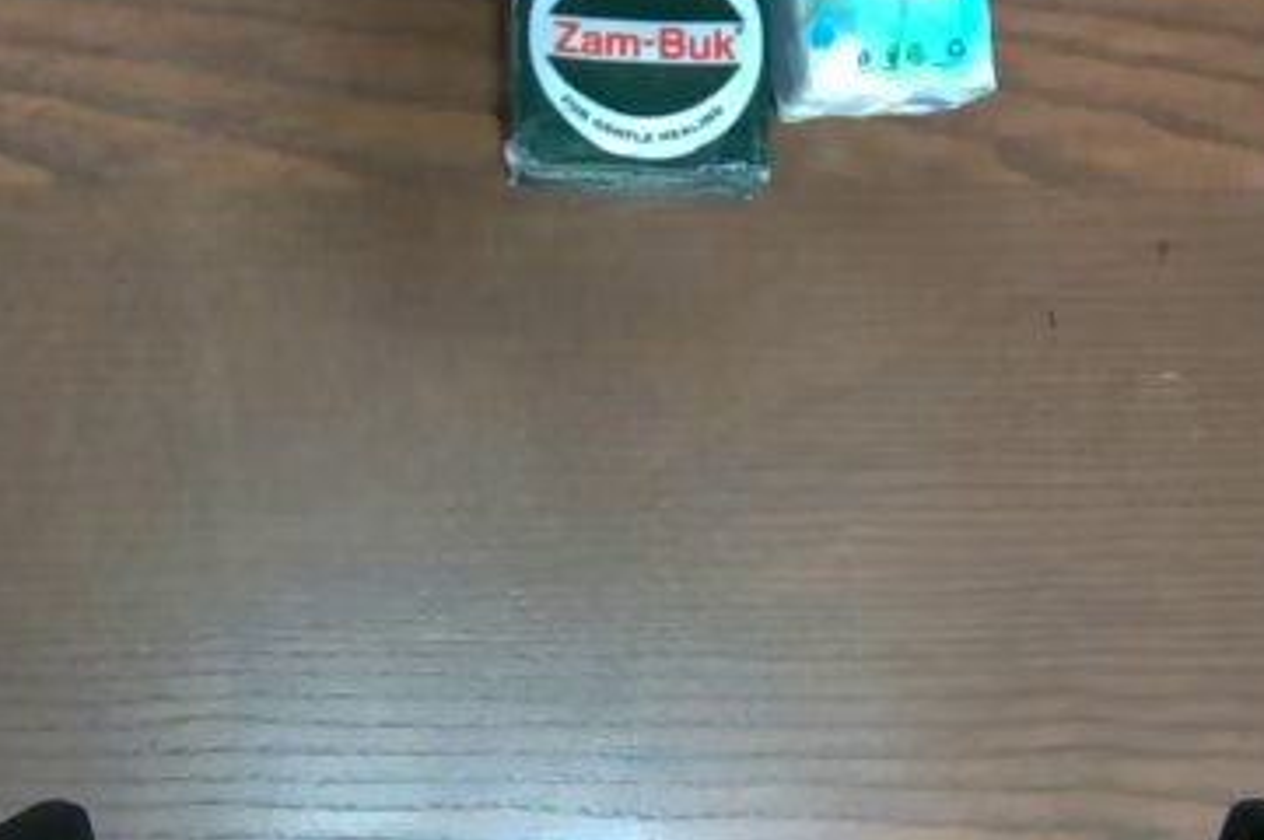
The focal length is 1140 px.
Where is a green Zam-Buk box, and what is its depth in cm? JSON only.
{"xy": [642, 68], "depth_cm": 27.0}
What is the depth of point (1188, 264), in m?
0.31
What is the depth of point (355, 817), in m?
0.29
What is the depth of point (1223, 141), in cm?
31.4
